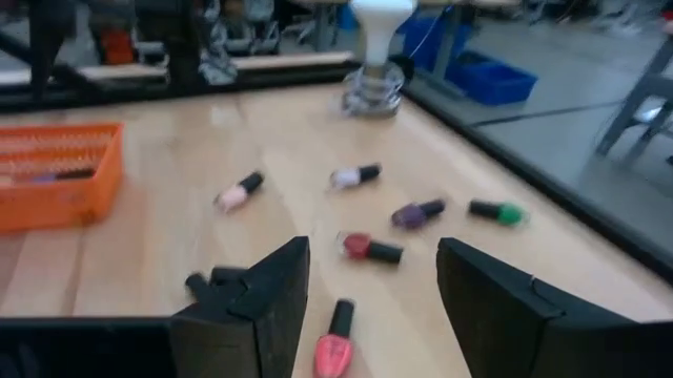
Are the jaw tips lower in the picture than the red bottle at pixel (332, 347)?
No.
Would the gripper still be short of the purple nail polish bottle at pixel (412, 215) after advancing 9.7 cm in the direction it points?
yes
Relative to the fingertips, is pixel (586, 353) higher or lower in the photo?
In the photo, pixel (586, 353) appears lower than the fingertips.
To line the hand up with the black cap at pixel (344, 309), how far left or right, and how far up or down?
Getting the TCP in line with the black cap at pixel (344, 309) takes 0.6 cm left and 12.1 cm down.
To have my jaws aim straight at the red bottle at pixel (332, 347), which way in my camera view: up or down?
Judging by the wrist camera, the tool tip reaches alignment with the red bottle at pixel (332, 347) by moving down.
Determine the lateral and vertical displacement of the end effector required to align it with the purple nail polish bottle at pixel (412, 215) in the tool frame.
The sideways and vertical offset from the gripper's axis to the purple nail polish bottle at pixel (412, 215) is 6.5 cm right and 9.2 cm down.
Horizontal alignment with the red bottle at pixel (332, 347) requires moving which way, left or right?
The side of the gripper that the red bottle at pixel (332, 347) is on is the left.
